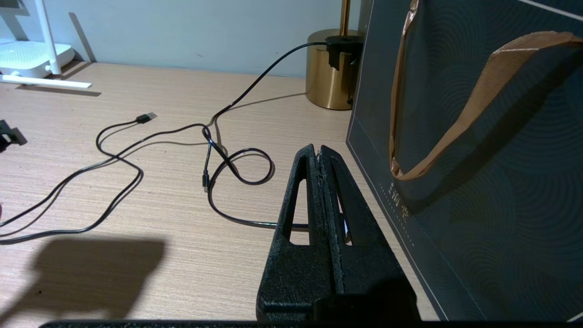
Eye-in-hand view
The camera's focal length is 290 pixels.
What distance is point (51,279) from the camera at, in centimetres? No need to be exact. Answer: approx. 30 centimetres
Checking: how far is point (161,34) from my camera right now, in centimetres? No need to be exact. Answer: approx. 62 centimetres
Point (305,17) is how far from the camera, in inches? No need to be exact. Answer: approx. 22 inches
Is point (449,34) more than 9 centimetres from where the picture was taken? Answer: yes
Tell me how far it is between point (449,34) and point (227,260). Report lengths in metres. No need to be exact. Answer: approx. 0.29 metres
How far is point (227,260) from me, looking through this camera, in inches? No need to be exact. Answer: approx. 12 inches
